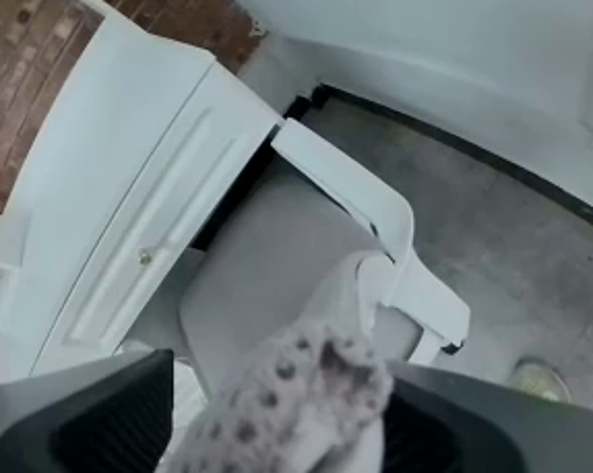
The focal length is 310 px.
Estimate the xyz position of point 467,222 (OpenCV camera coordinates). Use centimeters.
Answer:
(46.1, -3.3, 80.1)

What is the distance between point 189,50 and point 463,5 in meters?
0.41

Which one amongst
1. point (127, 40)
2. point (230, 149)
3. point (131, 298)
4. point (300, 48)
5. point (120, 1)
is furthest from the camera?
point (300, 48)

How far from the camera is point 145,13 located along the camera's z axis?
721 millimetres

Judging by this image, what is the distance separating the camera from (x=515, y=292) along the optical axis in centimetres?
69.5

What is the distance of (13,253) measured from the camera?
661mm

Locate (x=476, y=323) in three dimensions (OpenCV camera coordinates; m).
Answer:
(0.446, 0.218, 0.729)

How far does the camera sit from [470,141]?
2.513 feet

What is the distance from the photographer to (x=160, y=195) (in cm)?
42.1

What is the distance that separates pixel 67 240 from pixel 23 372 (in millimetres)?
295

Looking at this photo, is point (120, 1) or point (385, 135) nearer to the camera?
point (120, 1)

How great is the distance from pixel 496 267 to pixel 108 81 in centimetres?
103.3

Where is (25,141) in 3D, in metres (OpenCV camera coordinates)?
(-0.816, -0.277, 0.716)

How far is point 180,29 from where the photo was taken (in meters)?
0.81

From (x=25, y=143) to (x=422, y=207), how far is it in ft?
3.96

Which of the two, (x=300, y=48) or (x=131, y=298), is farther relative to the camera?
(x=300, y=48)

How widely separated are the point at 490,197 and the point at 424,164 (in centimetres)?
21.7

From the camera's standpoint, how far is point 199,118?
1.276 feet

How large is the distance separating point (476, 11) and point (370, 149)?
654 millimetres

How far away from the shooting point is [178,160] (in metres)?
0.41

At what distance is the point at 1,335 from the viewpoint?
2.125 feet

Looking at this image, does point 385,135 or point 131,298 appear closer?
point 131,298

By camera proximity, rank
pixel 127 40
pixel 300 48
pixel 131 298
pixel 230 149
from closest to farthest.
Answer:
1. pixel 230 149
2. pixel 131 298
3. pixel 127 40
4. pixel 300 48
